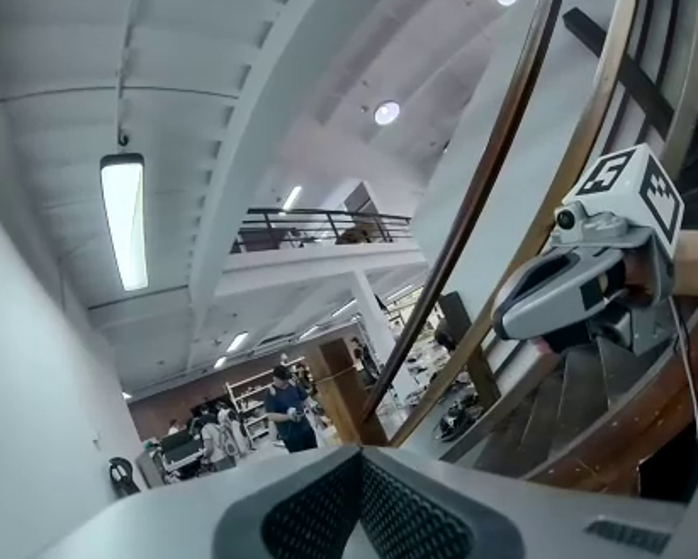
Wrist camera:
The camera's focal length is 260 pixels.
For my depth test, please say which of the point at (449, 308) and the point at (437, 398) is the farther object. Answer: The point at (449, 308), it's more distant.
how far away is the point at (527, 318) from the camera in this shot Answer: Looks like 0.5 feet.
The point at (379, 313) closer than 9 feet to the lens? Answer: No.
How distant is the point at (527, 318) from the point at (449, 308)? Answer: Around 6.9 feet, point to point.
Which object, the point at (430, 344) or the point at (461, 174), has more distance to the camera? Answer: The point at (430, 344) sits farther back.
